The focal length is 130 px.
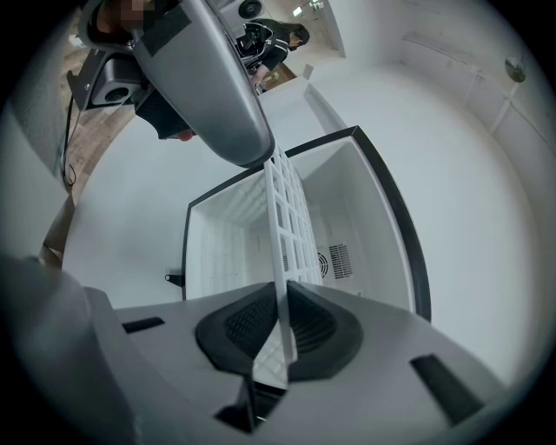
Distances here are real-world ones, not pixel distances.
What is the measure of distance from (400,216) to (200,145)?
664mm

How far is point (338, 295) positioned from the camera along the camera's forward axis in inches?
2.93

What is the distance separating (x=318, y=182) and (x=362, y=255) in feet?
0.694

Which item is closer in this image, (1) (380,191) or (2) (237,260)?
(1) (380,191)

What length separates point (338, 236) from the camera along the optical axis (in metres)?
0.338

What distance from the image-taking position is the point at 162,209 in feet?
0.964

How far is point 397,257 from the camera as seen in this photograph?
0.394 ft

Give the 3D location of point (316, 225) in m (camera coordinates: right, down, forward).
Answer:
(0.106, 0.020, 0.372)

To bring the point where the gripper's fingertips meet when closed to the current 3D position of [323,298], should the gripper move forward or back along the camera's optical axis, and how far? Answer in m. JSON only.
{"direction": "back", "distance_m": 0.033}

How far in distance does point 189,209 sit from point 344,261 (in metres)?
0.452

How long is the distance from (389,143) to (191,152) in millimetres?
1186

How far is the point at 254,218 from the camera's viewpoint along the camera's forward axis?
0.422 meters

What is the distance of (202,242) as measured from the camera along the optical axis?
1.087ft

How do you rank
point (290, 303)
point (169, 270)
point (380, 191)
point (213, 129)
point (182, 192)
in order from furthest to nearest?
point (182, 192), point (169, 270), point (380, 191), point (290, 303), point (213, 129)

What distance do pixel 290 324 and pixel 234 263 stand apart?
36.2cm

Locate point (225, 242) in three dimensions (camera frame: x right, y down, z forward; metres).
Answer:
(-0.178, 0.076, 0.406)

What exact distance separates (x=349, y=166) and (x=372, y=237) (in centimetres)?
13.7

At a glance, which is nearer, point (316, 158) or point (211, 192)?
point (316, 158)

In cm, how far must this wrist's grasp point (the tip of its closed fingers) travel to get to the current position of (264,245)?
33.6

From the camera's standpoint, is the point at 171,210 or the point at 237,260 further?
the point at 237,260

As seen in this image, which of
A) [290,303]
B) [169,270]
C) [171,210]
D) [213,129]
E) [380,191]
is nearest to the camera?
[213,129]

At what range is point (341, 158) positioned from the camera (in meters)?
0.214

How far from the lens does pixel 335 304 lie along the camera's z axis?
0.064 metres

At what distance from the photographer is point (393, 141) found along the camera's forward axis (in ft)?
2.241

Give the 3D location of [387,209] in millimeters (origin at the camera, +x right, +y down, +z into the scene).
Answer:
(131, -11, 133)

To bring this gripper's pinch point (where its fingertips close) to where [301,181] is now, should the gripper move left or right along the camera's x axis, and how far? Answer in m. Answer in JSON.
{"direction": "right", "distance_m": 0.054}

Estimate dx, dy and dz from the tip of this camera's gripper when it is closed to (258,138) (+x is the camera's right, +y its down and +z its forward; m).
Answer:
(-0.002, -0.085, -0.059)
